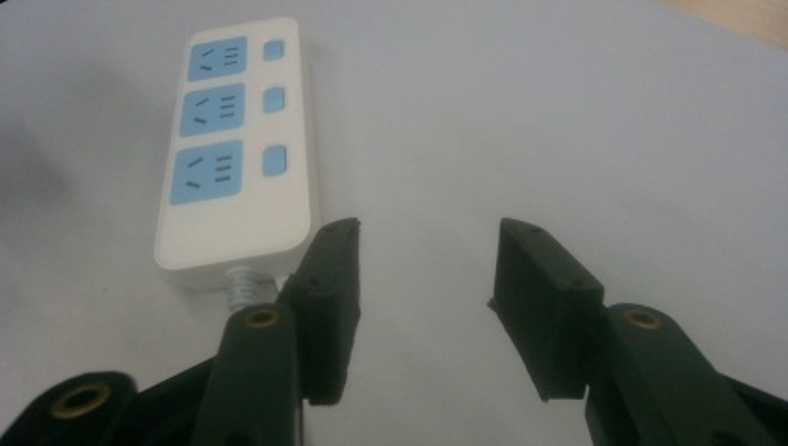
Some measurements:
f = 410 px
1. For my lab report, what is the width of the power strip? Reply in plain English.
Side to side, the width of the power strip is about 72mm.
